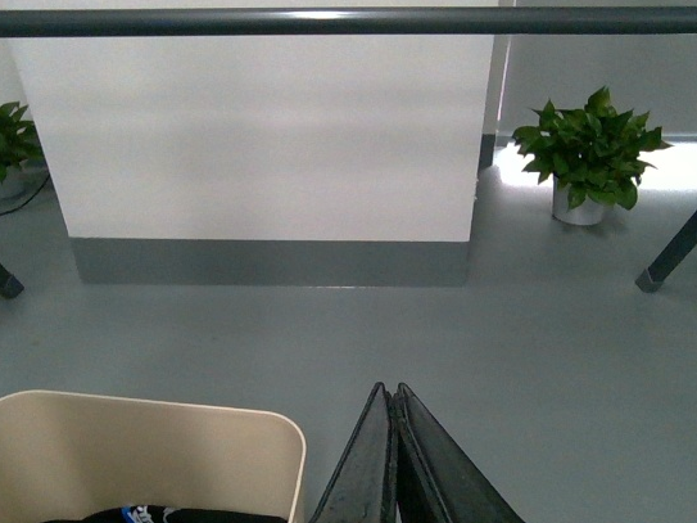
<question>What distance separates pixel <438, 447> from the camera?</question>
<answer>Somewhere near 7.9 centimeters.</answer>
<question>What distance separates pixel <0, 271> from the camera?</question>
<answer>Somewhere near 113.9 centimeters.</answer>
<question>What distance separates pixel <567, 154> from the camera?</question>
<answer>Somewhere near 141.8 centimeters.</answer>
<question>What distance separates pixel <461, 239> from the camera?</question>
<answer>Somewhere near 115.7 centimeters.</answer>
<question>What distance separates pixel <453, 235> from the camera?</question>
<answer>Somewhere near 115.3 centimeters.</answer>
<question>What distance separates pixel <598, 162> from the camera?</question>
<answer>Somewhere near 138.7 centimeters.</answer>
